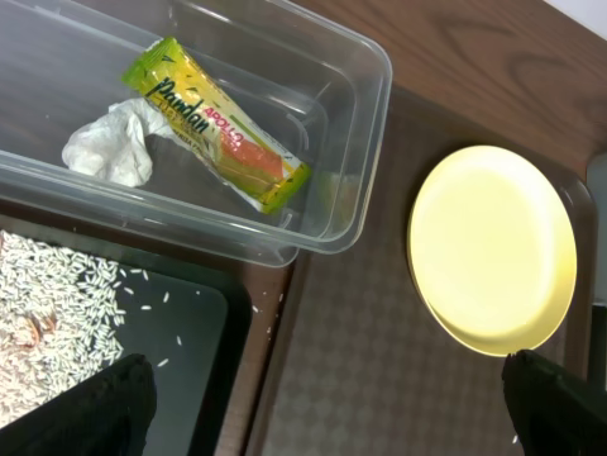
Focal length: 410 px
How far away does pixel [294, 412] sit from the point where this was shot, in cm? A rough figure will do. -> 30 cm.
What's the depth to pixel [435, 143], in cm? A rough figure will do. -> 37 cm.
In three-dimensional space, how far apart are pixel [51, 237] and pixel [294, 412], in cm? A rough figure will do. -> 20 cm.
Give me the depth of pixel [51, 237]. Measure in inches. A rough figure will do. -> 11 in.
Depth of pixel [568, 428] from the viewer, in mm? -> 70 mm.
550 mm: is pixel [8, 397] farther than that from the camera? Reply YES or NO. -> NO.
